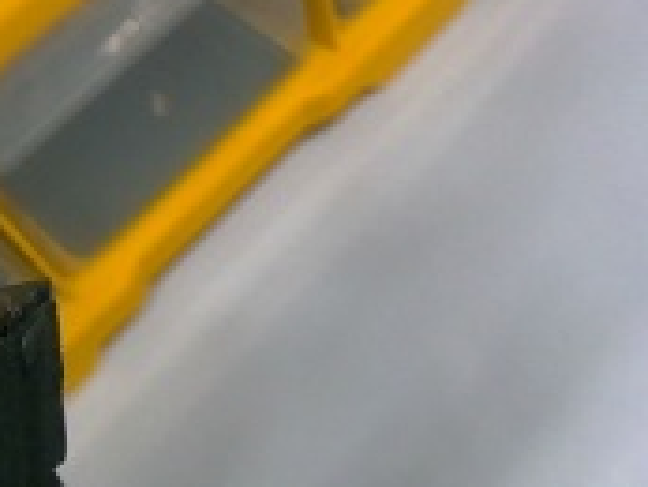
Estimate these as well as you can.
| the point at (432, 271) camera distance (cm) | 26 |
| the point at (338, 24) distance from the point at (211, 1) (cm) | 6 |
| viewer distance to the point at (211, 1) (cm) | 23 |
